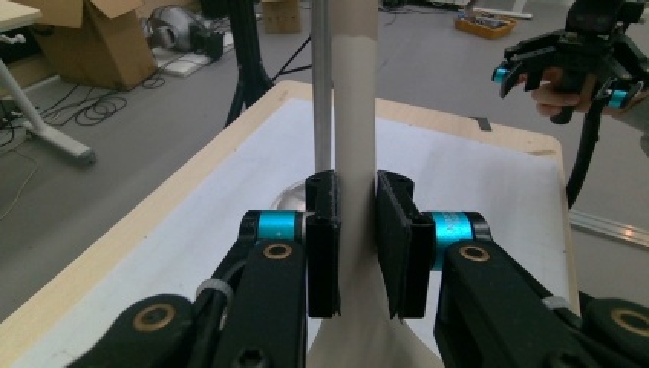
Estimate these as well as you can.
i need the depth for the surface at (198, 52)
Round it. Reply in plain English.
The camera sees the surface at (198, 52) at a depth of 224 centimetres.

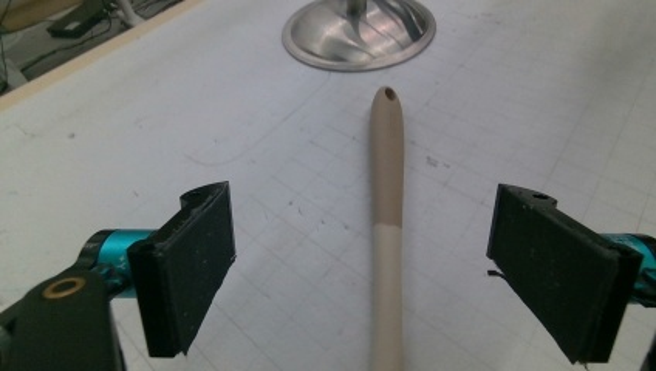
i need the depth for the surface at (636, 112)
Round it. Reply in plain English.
The camera sees the surface at (636, 112) at a depth of 23 centimetres.

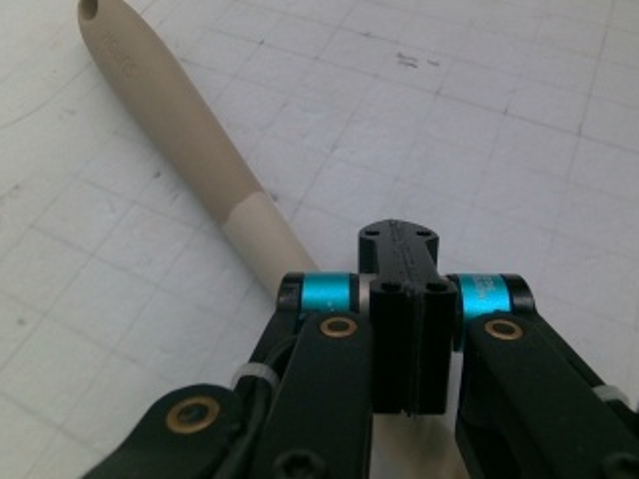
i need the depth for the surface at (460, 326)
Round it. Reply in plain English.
The camera sees the surface at (460, 326) at a depth of 7 centimetres.

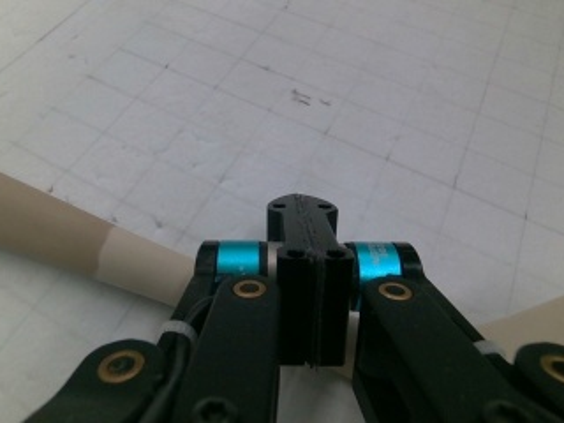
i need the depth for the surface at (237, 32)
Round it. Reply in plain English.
The camera sees the surface at (237, 32) at a depth of 17 centimetres.

